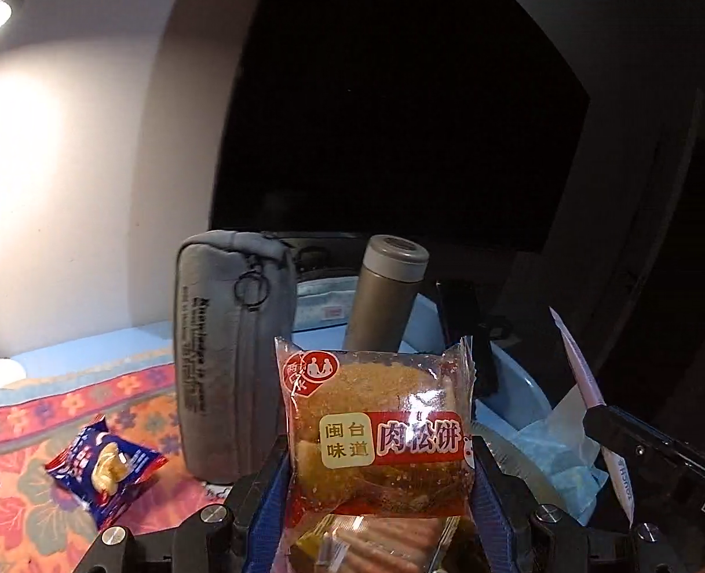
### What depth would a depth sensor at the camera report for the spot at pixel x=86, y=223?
36.7 centimeters

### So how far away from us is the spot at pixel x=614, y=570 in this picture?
4.3 centimeters

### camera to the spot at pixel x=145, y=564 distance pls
5.2 centimeters

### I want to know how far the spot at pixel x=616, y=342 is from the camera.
125.0 centimeters

